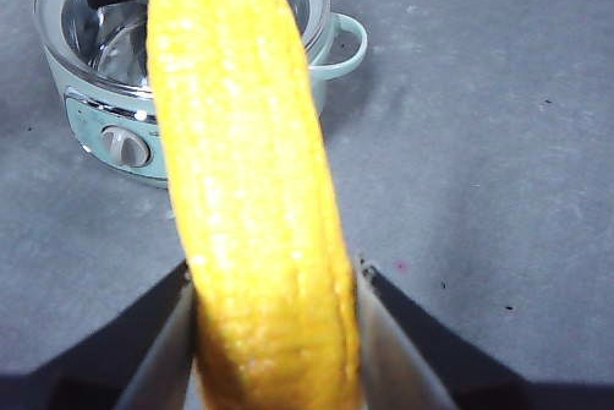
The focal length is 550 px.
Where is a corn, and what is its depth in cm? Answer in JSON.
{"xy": [253, 201], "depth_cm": 11.0}
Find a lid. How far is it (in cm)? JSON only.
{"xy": [98, 44], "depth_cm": 50.7}
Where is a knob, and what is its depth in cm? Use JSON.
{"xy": [129, 151], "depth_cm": 42.1}
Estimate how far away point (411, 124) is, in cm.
55.2
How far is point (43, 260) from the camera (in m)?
0.455
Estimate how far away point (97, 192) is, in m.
0.494
